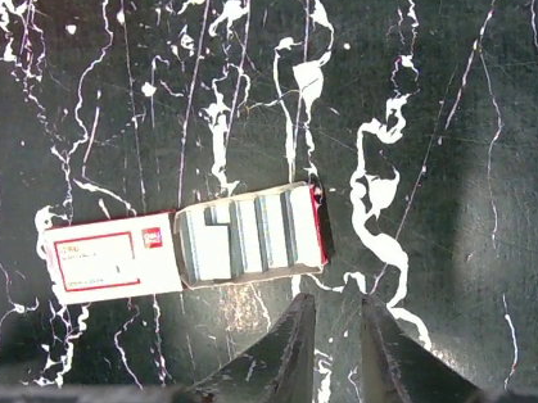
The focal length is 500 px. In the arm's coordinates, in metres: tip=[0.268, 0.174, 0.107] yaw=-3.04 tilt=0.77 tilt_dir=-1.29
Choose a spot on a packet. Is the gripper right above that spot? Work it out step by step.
Packet: pixel (188, 254)
Going straight down, the gripper lands at: (376, 263)
Gap right in the picture ≈ -0.093 m
Gap up in the picture ≈ 0.003 m
Picture right, in the arm's axes = (cos(yaw), sin(yaw)) = (cos(-3.04), sin(-3.04)) = (-0.995, -0.101)
Picture up, in the arm's axes = (-sin(yaw), cos(yaw)) = (0.101, -0.995)
Move = gap right × picture right + gap up × picture up = -0.093 × (-0.995, -0.101) + 0.003 × (0.101, -0.995) = (0.093, 0.006) m
Goal = tip + move = (0.268, 0.174) + (0.093, 0.006) = (0.361, 0.180) m
Length of the move = √(0.093² + 0.006²) = 0.093 m
Lined up (within 0.02 m)? 0.093 ≥ 0.02, so no
